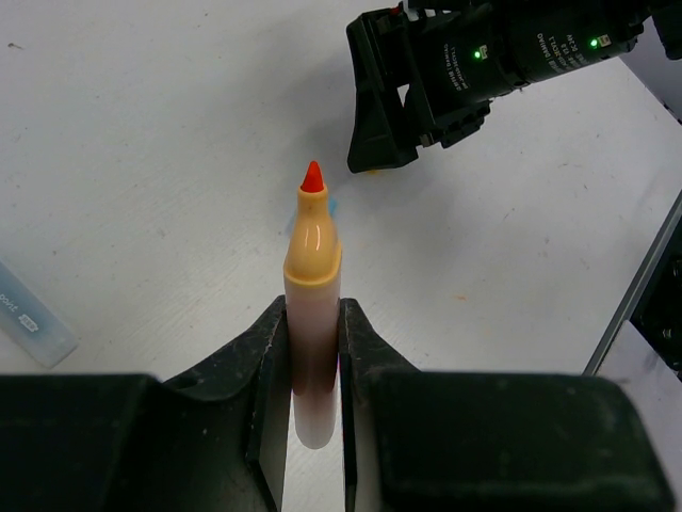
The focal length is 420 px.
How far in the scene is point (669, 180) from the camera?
525 mm

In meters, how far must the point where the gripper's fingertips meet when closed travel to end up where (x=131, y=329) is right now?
0.19

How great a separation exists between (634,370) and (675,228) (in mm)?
203

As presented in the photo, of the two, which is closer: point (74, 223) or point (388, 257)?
point (74, 223)

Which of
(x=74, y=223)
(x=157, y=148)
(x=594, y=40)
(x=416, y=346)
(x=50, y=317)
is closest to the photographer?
(x=594, y=40)

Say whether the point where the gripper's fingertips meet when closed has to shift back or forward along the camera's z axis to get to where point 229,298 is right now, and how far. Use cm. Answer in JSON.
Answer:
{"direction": "forward", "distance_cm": 16.2}

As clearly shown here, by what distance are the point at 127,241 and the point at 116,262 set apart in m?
0.02

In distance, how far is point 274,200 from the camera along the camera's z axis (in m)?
0.34

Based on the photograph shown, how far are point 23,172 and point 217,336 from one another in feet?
0.58

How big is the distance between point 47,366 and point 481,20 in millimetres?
339

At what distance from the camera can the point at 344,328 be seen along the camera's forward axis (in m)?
0.11

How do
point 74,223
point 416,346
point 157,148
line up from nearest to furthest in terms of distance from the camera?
point 74,223 → point 157,148 → point 416,346

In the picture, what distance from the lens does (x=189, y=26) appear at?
14.22 inches

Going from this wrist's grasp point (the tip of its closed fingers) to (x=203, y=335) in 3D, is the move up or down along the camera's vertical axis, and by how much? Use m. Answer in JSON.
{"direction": "down", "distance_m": 0.037}

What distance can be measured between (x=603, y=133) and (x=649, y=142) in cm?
8.0

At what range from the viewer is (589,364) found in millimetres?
404

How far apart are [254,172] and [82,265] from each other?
14.4 centimetres

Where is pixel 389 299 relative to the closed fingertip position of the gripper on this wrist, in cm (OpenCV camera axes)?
(5.3, 1.6, 20.4)

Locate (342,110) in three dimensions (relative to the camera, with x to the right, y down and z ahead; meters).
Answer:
(0.009, -0.139, 0.390)

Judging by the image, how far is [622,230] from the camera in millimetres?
472

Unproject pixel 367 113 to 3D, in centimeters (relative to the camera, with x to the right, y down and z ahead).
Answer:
(2.5, -10.8, 31.0)

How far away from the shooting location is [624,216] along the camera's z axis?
1.575 feet

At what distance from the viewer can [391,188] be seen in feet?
1.26

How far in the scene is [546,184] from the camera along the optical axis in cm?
45.2

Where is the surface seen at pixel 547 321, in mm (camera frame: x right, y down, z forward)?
(207, 60, 402)

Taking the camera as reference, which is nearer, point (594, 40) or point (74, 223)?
point (594, 40)

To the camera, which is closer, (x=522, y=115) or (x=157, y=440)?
(x=157, y=440)
